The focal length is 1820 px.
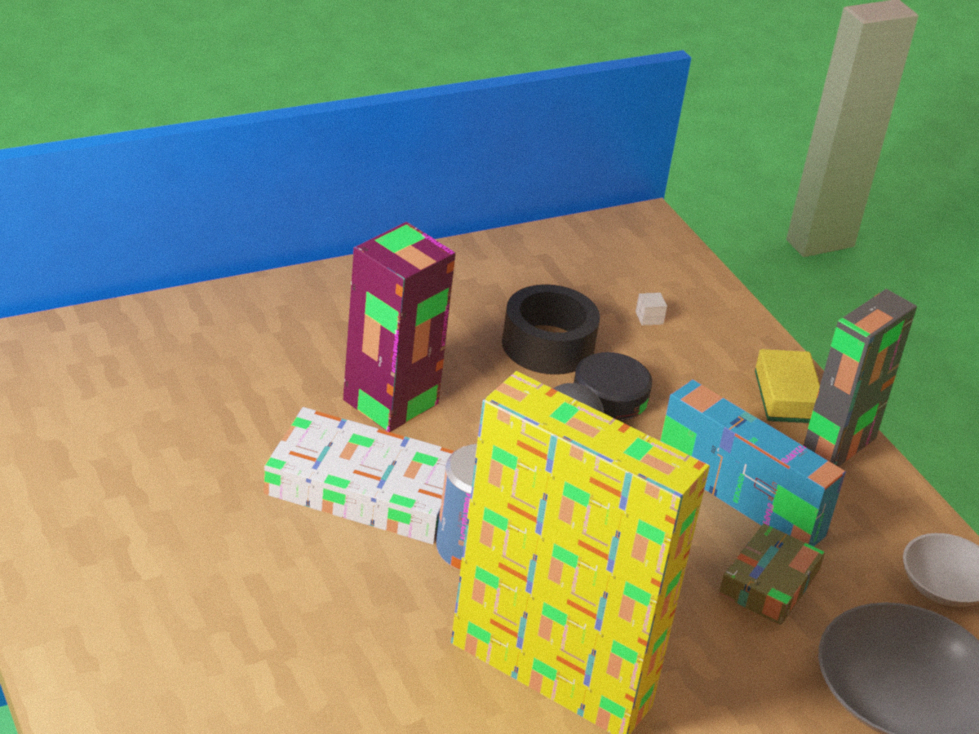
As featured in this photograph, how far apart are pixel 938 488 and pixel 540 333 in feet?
3.866

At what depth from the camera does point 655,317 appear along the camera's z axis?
6.974ft

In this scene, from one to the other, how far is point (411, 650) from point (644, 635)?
0.822 feet

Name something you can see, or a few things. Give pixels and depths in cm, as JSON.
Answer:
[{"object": "bowl", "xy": [902, 669], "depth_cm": 173.1}, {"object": "box", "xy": [360, 474], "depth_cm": 181.4}]

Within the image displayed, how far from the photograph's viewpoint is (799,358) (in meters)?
2.055

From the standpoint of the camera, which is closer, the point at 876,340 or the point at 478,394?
the point at 876,340

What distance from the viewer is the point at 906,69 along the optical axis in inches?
160.92

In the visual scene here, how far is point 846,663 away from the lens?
1721 millimetres

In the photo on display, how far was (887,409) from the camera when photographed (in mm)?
3103

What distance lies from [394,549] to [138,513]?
0.836 feet

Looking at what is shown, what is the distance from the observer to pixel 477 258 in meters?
2.201

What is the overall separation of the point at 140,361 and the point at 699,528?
629 millimetres

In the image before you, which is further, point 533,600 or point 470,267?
point 470,267

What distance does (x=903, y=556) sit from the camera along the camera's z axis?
5.970 feet

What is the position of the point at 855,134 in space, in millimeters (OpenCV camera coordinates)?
(662, -420, 3297)

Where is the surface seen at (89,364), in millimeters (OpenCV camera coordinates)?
(-432, -2, 1966)

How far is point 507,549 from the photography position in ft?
5.227
